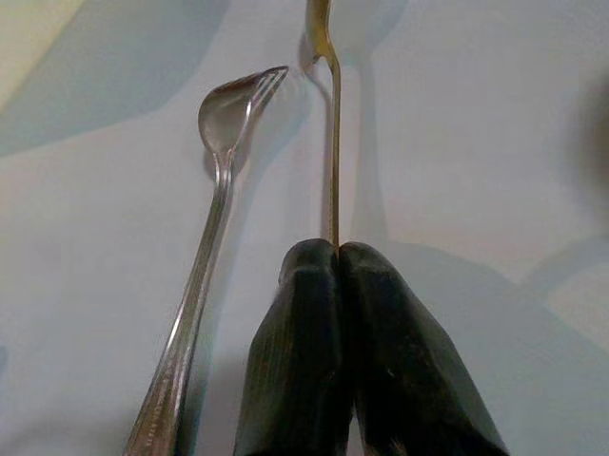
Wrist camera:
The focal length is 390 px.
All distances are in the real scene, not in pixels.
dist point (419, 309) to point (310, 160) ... 80mm.
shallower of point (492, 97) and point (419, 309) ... Point (419, 309).
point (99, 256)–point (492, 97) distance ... 164mm.
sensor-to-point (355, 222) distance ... 118mm.
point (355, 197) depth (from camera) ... 123mm.
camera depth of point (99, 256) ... 166mm.
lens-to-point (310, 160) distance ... 140mm.
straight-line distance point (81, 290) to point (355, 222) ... 119mm.
